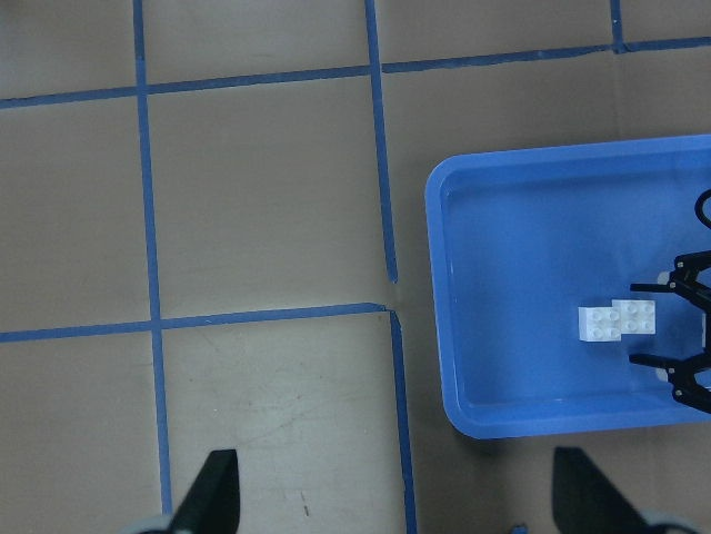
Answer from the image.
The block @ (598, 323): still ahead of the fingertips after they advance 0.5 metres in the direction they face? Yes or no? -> no
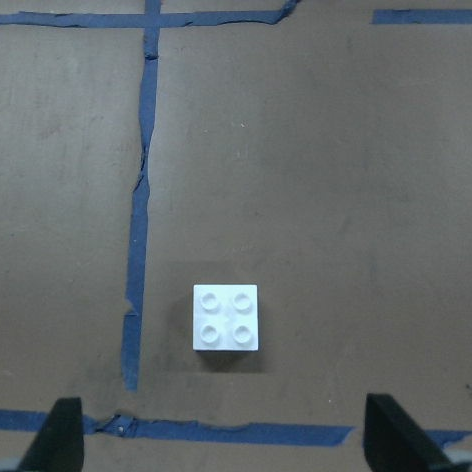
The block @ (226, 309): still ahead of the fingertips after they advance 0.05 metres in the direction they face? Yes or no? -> yes
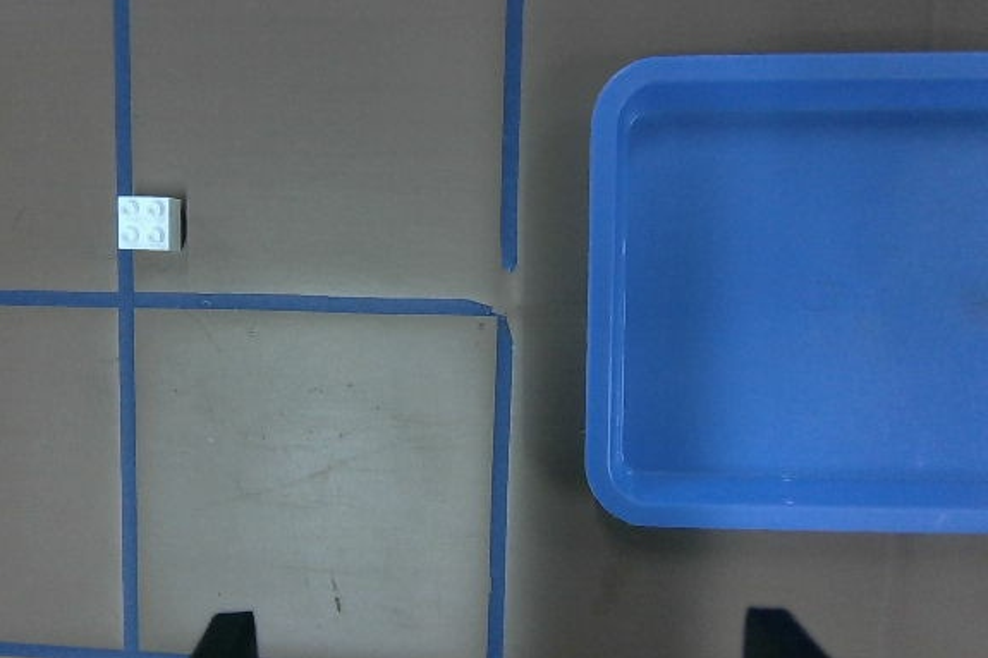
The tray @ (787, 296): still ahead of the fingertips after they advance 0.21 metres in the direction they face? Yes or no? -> yes
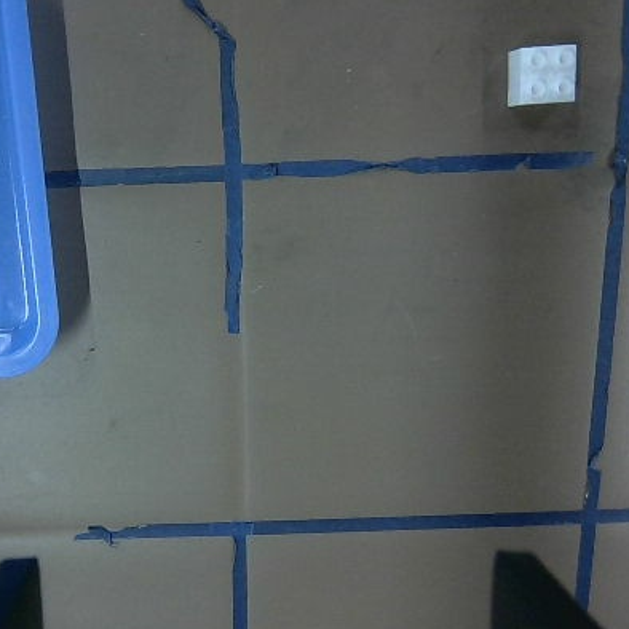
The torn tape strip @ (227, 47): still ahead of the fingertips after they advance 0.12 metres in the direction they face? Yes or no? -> yes
